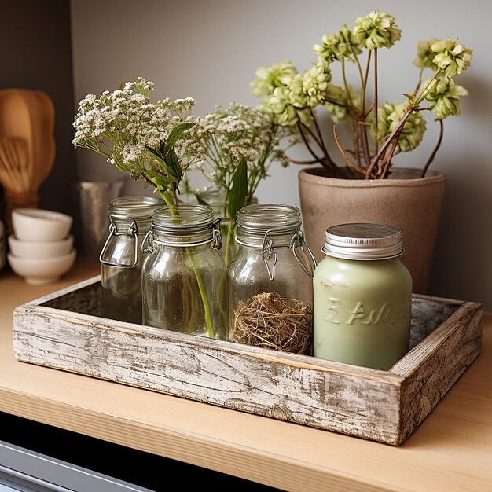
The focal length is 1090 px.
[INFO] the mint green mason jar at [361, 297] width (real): 0.09 m
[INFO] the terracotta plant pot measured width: 0.15 m
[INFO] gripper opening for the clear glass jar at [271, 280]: 0.08 m
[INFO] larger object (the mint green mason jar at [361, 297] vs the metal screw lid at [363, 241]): The mint green mason jar
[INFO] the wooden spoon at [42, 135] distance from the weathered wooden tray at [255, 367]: 0.63 m
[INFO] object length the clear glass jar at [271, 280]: 0.14 m
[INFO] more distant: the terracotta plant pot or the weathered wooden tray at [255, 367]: The terracotta plant pot
